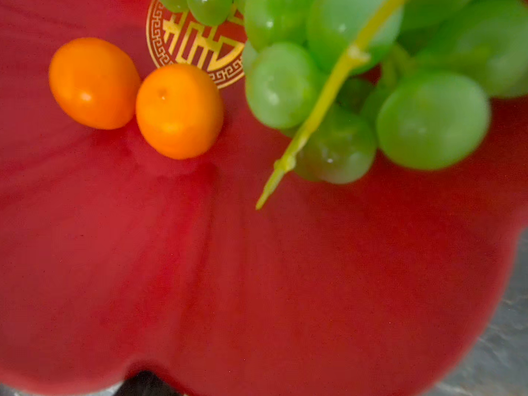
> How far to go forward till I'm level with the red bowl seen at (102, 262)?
0.8 cm
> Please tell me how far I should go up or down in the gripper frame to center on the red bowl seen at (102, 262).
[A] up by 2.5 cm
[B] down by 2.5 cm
A
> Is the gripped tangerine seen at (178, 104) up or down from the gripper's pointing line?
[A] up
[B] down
A
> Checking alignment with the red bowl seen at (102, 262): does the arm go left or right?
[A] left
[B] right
A
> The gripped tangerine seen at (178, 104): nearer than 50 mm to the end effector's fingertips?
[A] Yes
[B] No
B
